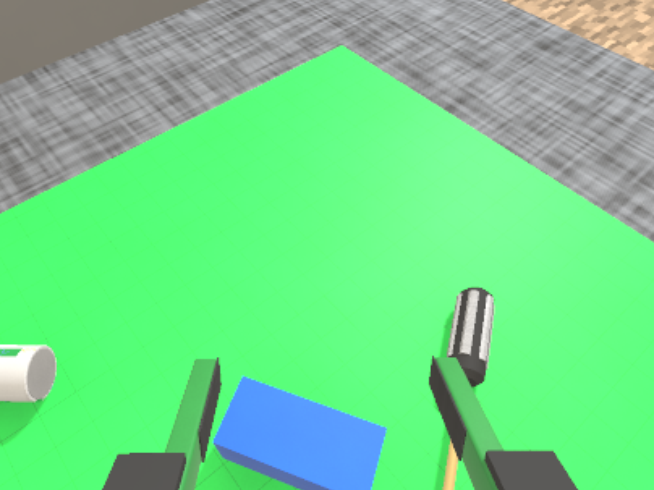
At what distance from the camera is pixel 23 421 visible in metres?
0.21

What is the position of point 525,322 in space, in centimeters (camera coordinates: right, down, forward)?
(10.4, 4.1, 25.2)

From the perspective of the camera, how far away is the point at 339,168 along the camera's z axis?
0.32 m

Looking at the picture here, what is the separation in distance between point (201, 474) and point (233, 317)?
78 mm

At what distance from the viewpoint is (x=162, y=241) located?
0.27m

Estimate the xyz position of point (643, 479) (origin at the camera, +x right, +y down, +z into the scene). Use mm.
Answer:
(137, 102, 209)

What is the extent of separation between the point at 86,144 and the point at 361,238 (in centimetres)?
20.8

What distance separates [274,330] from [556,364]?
0.468 feet

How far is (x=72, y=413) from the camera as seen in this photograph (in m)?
0.21

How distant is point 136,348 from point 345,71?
26.7 cm

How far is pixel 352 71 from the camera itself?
381mm

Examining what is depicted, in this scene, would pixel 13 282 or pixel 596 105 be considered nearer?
pixel 13 282

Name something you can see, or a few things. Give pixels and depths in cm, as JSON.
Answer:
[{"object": "screwdriver", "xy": [475, 363], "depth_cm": 21.8}, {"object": "block", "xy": [301, 443], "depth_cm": 18.3}]

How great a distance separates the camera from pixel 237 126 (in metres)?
0.34

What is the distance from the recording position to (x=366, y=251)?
10.87 inches

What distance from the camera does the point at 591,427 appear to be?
0.22 metres
